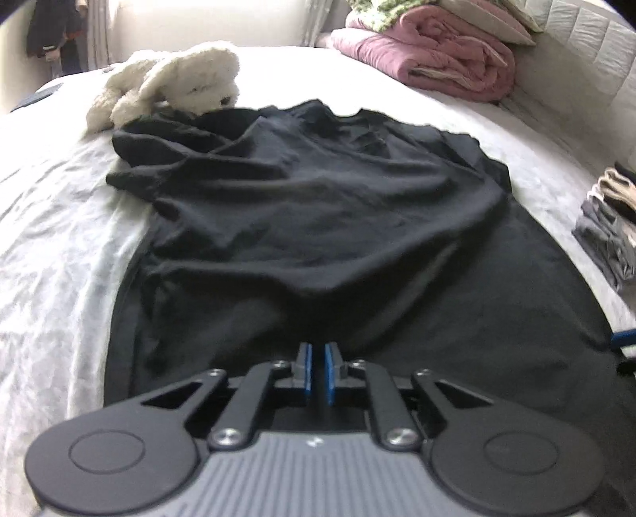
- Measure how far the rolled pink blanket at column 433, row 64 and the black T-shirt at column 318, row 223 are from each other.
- 33.6 in
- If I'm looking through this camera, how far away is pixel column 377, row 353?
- 6.4 in
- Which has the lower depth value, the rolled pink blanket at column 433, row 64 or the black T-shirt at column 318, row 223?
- the black T-shirt
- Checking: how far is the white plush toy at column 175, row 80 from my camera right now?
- 12.5 in
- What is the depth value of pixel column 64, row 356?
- 5.1 in
